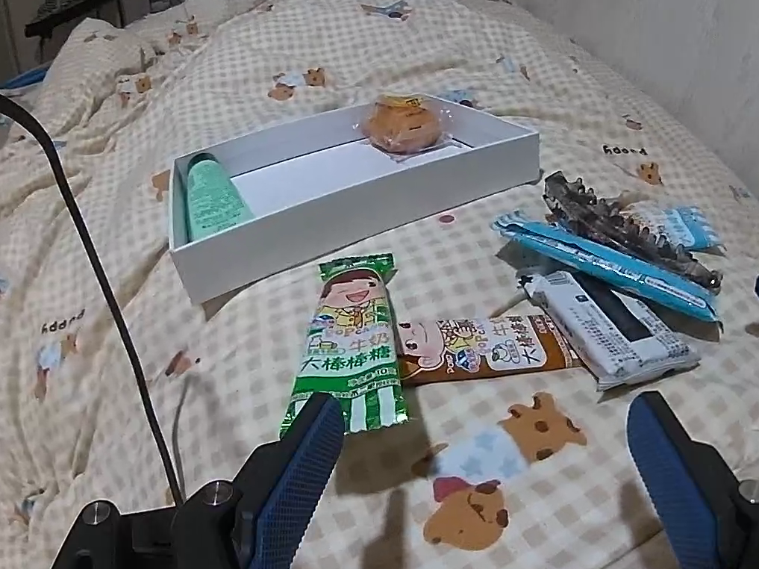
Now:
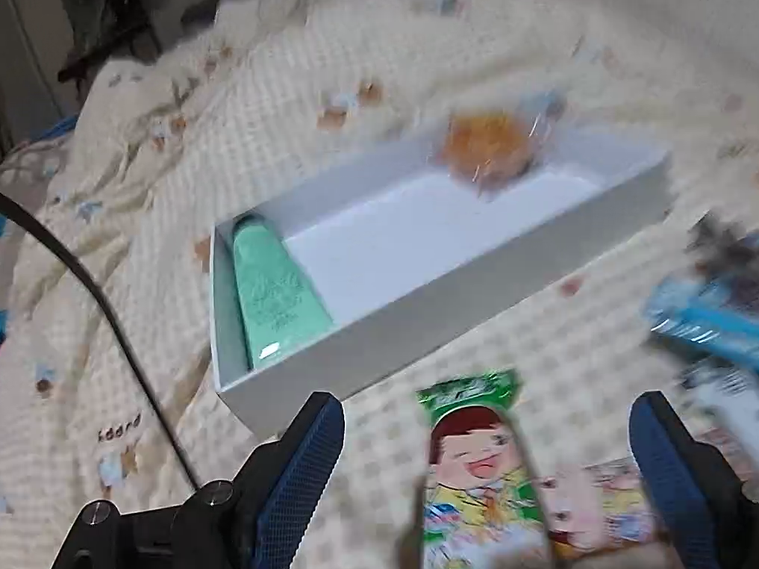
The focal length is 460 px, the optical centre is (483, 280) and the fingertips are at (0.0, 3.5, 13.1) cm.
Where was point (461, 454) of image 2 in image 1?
[344, 291]
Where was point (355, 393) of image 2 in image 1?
[272, 274]
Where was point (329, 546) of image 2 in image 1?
[235, 370]
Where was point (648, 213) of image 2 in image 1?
[523, 176]
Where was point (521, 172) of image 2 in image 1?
[430, 143]
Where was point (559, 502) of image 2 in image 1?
[410, 337]
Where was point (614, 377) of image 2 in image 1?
[468, 273]
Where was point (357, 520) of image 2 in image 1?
[259, 349]
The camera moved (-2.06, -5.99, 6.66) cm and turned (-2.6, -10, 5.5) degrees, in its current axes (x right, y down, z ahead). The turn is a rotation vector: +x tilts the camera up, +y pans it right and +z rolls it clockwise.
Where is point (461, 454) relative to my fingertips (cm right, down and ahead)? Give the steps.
Match in image 1: (344, 291)
Lens distortion: small
With the camera's turn undone = (344, 291) rotated by (2.6, 10, -5.5) degrees = (429, 279)
Shift in y = 279 − 454 = -175 px
Pixels from centre = 279 − 280 = -1 px
Depth = (focal length × move down − pixels from centre × move ahead) / shift = (460 × (-5.99) − (-1) × 6.66) / (-175) = (-2755.4 − (-6.66)) / (-175) = -2748.74 / (-175) = 15.7 cm
Right of the camera ≈ -0.8 cm
Down from the camera ≈ 6.2 cm
From the fingertips = (right, down, depth) − fingertips = (-0.8, 6.2, 15.7) − (0.0, 3.5, 13.1) = (-0.8, 2.7, 2.6) cm
Would closing now pinch that exact spot? no
